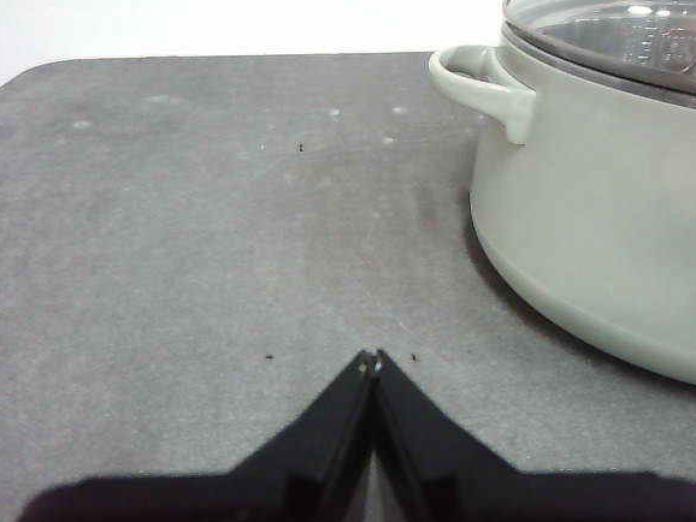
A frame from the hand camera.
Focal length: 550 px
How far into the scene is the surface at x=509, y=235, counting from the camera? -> 0.269 metres
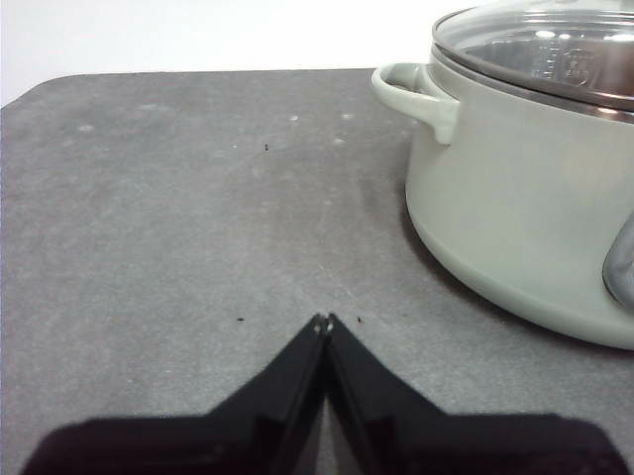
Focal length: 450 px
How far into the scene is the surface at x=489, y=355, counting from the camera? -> 0.250 metres
